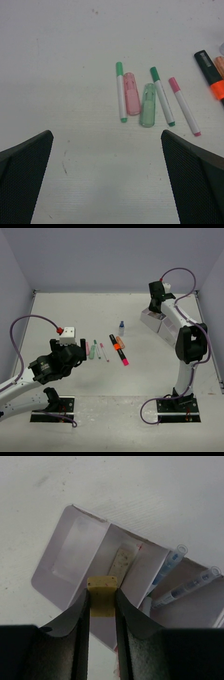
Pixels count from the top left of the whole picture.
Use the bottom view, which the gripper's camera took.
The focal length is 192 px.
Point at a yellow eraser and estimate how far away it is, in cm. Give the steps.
Location: (102, 585)
Edge pixels: (101, 575), (101, 616)
Size in pixels = 616 − 575 = 41 px
Real size ≈ 3.2 cm
Depth = focal length × real size ÷ size in pixels = 192 × 3.2 ÷ 41 = 15.0 cm
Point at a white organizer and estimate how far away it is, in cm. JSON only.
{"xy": [73, 544], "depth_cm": 25.7}
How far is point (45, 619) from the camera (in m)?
0.274
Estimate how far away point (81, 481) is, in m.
0.250
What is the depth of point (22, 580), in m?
0.267
